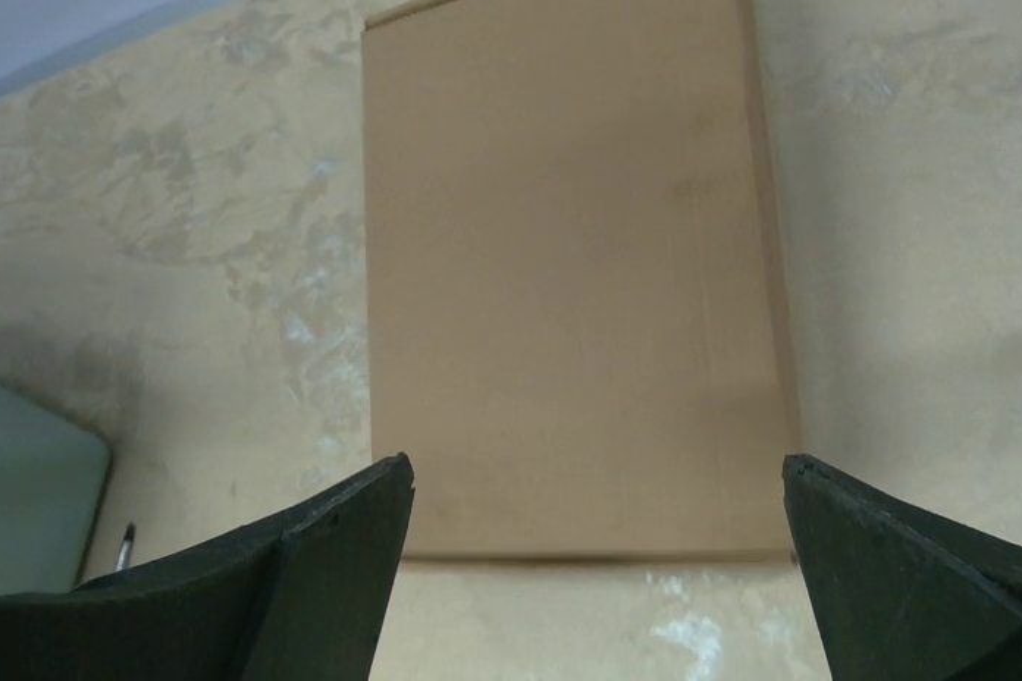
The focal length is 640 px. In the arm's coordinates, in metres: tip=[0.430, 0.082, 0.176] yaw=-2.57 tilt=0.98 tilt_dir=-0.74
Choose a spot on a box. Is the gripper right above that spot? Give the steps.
Box: pixel (583, 401)
Going straight down, the gripper lands at: (691, 436)
Offset right in the picture ≈ -0.043 m
Offset up in the picture ≈ 0.013 m
Picture right, in the arm's axes = (cos(yaw), sin(yaw)) = (cos(-2.57), sin(-2.57)) = (-0.841, -0.541)
Picture up, in the arm's axes = (-sin(yaw), cos(yaw)) = (0.541, -0.841)
Move = offset right × picture right + offset up × picture up = -0.043 × (-0.841, -0.541) + 0.013 × (0.541, -0.841) = (0.043, 0.012) m
New position = tip + move = (0.430, 0.082) + (0.043, 0.012) = (0.473, 0.094) m
Distance to move = √(0.043² + 0.012²) = 0.045 m
Lined up (within 0.02 m)? 0.045 ≥ 0.02, so no
